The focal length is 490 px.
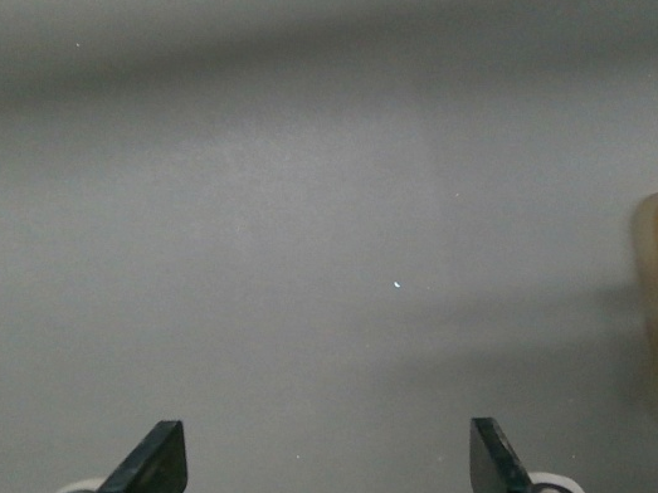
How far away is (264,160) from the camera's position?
0.532 metres

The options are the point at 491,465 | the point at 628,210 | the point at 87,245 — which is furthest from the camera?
the point at 87,245

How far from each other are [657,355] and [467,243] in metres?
0.240

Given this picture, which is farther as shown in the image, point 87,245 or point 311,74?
point 87,245

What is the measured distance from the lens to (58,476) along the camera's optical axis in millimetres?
581

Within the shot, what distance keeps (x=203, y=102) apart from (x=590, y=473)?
23.19 inches

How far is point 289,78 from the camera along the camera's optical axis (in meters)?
0.523

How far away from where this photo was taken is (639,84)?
0.485 meters

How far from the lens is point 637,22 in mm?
482

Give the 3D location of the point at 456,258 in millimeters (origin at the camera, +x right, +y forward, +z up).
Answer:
(137, 516, -13)

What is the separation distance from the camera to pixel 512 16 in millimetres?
495

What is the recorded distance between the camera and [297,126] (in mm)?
526

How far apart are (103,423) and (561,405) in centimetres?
52.1

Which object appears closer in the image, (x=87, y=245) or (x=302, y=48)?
(x=302, y=48)

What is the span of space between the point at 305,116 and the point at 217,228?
154 mm

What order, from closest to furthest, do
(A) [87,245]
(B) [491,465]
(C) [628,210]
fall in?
(B) [491,465]
(C) [628,210]
(A) [87,245]

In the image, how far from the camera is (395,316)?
52.7 cm

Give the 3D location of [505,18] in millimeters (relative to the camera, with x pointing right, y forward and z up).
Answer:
(181, 496, 234)

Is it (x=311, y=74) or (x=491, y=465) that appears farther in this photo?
(x=311, y=74)

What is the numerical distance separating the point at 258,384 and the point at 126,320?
166mm

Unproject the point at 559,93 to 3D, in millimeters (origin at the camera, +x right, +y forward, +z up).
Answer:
(238, 494, 158)

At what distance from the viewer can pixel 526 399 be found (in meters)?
0.517

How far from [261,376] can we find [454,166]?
0.313m
